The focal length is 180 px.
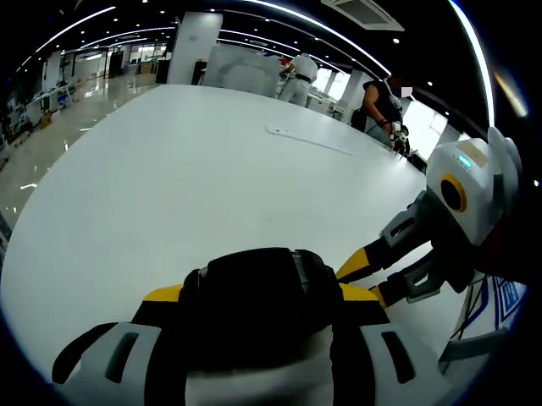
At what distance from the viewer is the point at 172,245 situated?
5.94 inches

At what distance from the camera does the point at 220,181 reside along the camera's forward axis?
238mm

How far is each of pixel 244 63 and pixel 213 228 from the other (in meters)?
1.077

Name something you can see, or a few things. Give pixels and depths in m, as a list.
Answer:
- tape measure (255, 314): 0.061 m

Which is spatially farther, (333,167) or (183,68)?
(183,68)

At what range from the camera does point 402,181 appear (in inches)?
24.05

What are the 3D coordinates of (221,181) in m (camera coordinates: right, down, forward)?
(-0.062, -0.034, 0.238)

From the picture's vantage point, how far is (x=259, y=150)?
34.1 centimetres

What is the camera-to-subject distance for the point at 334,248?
0.212 m

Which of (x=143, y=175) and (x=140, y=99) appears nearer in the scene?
(x=143, y=175)

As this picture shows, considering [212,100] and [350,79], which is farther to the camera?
[350,79]

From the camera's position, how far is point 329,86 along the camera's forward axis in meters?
5.155

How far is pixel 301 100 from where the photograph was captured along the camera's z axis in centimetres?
250.1

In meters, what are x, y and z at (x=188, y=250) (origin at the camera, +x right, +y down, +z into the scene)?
(-0.074, 0.042, 0.154)

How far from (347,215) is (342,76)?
6.989 m

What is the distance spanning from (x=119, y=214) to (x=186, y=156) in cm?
14.4

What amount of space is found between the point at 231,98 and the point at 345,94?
19.666 ft

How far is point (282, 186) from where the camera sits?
0.273 m
